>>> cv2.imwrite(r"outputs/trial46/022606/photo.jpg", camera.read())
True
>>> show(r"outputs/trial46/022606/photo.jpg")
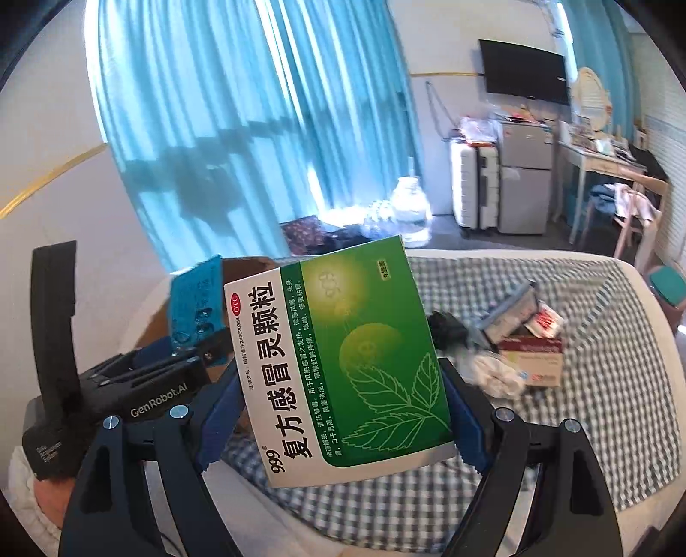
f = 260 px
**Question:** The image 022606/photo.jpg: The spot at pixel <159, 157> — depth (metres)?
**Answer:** The camera's distance to the spot at pixel <159, 157> comes out to 0.77 m.

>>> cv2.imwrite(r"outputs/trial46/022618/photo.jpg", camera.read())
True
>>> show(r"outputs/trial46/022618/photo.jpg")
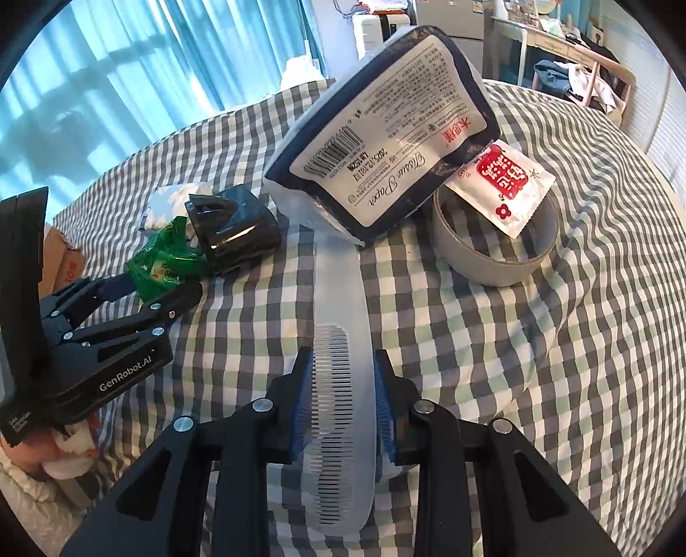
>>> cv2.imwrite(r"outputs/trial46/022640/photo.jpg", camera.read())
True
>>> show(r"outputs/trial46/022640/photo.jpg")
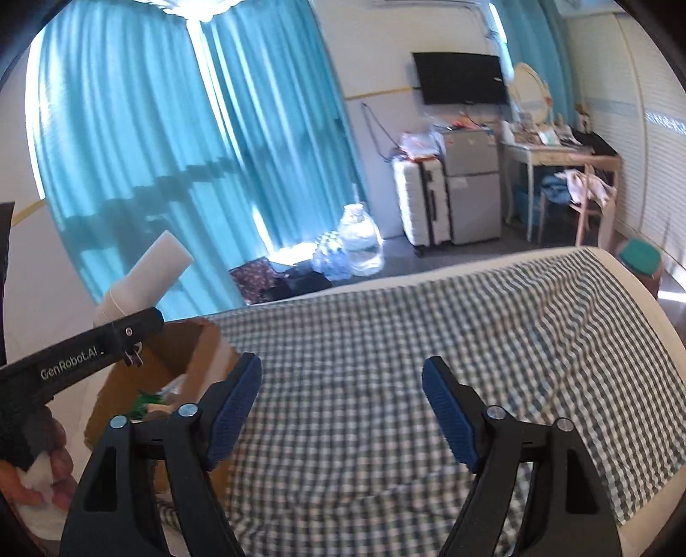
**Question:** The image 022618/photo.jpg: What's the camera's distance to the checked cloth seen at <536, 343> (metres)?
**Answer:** The checked cloth seen at <536, 343> sits 0.11 m from the camera.

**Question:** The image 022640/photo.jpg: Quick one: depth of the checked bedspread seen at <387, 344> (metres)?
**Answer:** The z-distance from the camera to the checked bedspread seen at <387, 344> is 0.43 m.

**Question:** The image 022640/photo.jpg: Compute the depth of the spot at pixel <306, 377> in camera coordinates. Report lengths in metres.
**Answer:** The camera's distance to the spot at pixel <306, 377> comes out to 0.42 m.

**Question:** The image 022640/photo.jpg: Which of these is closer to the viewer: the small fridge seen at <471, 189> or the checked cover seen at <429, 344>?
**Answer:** Checking the small fridge seen at <471, 189> against the checked cover seen at <429, 344>, the one with less depth is the checked cover.

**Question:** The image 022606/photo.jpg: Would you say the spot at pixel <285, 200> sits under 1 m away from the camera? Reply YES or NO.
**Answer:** NO

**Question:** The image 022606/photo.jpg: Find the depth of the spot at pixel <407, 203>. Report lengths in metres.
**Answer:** The spot at pixel <407, 203> is at a depth of 1.54 m.

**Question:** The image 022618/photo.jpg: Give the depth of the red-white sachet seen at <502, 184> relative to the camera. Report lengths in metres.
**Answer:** The range from the camera to the red-white sachet seen at <502, 184> is 0.13 m.

